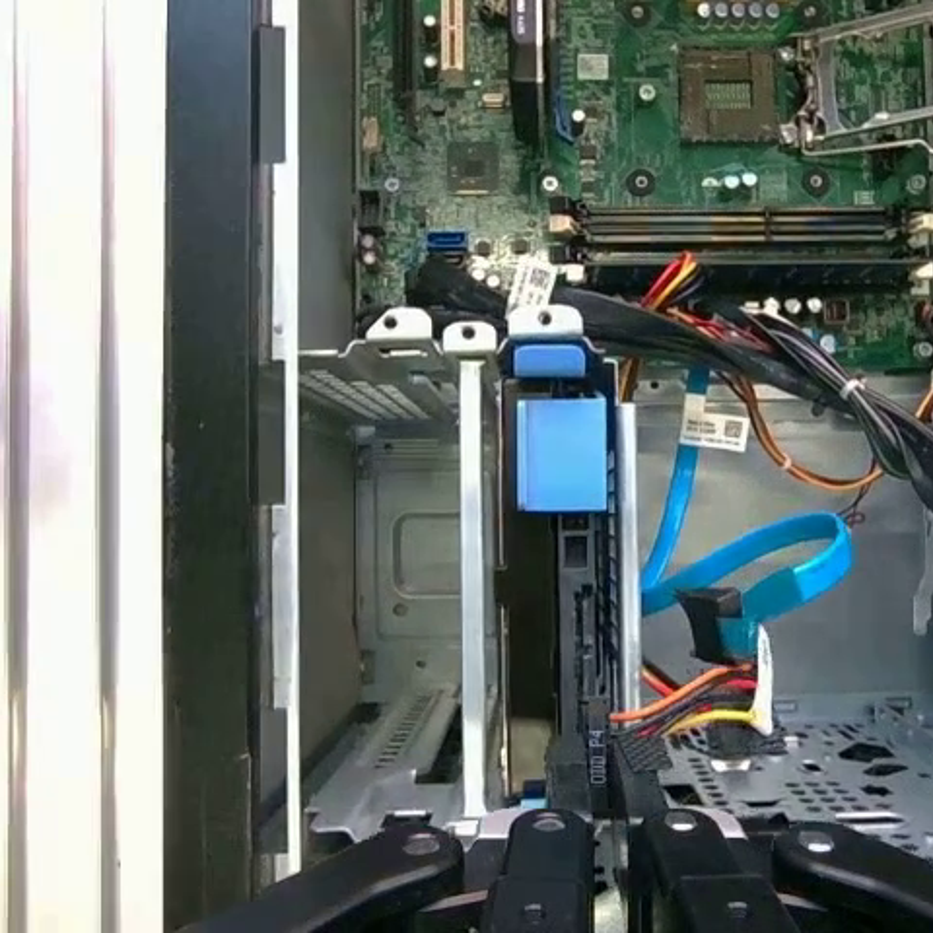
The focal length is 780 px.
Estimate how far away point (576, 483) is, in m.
0.18
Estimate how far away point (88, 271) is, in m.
0.34
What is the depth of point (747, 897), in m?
0.09
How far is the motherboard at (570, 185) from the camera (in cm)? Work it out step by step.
True size ≈ 24.3 cm
Endpoints: (360, 185), (930, 185)
Size in pixels = 930 - 360 = 570 px
Depth = focal length * true size / size in pixels = 780 * 24.3 / 570 = 33.3 cm
